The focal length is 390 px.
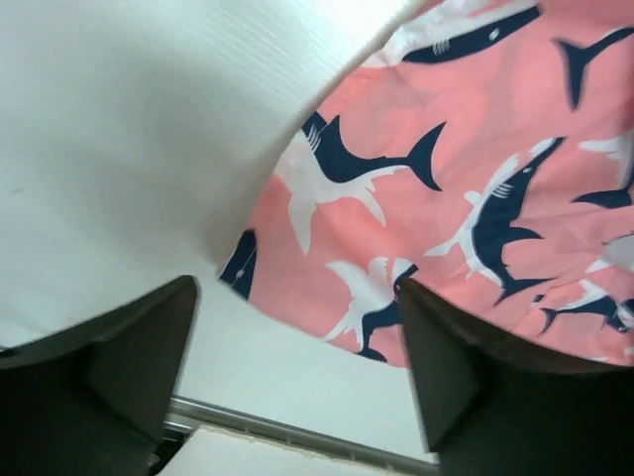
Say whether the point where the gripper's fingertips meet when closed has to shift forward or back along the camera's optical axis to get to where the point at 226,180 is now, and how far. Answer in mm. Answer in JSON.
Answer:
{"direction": "forward", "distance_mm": 99}

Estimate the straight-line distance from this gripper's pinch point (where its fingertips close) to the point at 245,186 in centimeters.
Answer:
12.1

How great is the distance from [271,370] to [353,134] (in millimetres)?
222

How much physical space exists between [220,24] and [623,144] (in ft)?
0.94

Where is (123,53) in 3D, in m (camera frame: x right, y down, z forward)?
(-0.098, -0.099, 0.202)

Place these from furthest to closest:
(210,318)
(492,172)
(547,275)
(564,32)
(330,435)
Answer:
(330,435)
(547,275)
(210,318)
(492,172)
(564,32)

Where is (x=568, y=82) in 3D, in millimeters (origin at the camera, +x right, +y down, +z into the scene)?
(166, -102, 246)

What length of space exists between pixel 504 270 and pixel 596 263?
0.09m

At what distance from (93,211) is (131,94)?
8.1cm

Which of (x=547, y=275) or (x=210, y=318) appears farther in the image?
(x=547, y=275)

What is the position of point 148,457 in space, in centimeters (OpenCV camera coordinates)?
(-4.6, 6.2, 11.0)

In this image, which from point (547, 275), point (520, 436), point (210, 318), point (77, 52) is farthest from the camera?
point (547, 275)

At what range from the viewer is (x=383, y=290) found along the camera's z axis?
29.6 cm

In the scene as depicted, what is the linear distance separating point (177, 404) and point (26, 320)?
0.484 feet

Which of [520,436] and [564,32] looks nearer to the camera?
[520,436]

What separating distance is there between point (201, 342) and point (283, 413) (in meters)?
0.13

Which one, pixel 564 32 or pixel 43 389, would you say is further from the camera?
pixel 564 32

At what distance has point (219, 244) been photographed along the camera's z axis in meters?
0.27

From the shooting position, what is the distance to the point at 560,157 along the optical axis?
0.904 feet

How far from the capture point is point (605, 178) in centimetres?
29.1

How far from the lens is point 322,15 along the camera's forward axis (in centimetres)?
20.6

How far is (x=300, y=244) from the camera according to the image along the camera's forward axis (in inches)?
10.28

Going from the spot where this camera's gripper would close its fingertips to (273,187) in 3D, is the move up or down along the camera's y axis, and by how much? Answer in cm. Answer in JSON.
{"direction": "up", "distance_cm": 5.1}

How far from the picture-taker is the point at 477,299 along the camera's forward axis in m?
0.34

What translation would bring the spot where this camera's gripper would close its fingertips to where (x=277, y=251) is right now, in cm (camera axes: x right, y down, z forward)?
(-1.5, -1.1, 10.4)

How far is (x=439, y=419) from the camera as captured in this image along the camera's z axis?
0.338 feet

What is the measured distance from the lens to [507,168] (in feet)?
0.90
